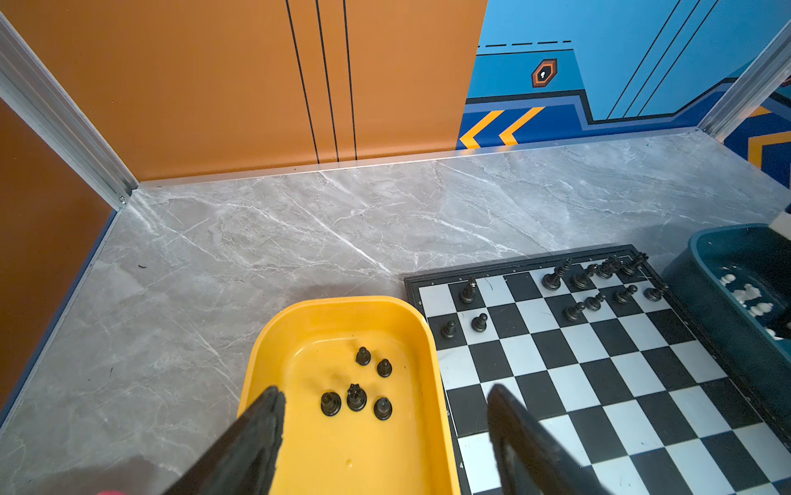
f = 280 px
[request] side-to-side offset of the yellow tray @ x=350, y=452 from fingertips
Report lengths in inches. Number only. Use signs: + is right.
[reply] -1.2
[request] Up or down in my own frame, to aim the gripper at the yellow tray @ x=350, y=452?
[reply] down
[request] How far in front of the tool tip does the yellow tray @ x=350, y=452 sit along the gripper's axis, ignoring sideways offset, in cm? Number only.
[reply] 8.5
